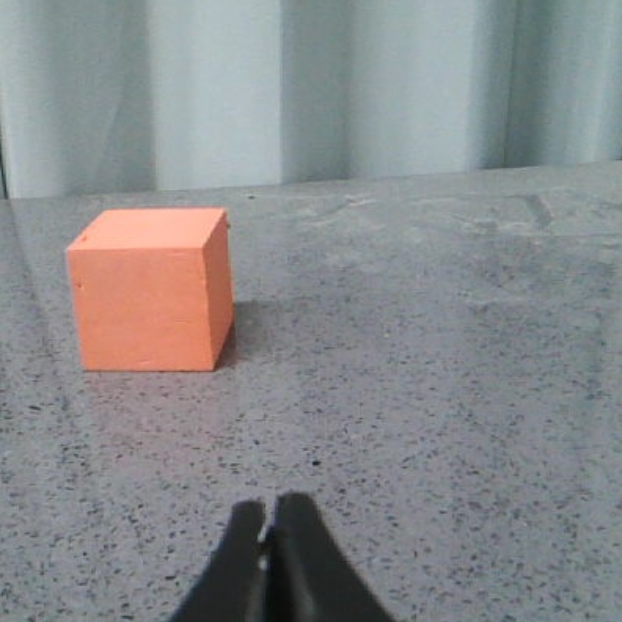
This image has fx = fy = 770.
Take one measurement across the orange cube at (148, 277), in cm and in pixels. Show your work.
Actual span: about 7.8 cm
Edge pixels: (147, 209), (151, 369)
Span in the image = sqrt((151 - 147)^2 + (369 - 209)^2) = 160 px
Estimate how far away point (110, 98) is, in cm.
63.8
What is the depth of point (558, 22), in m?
0.625
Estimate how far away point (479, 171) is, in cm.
65.1
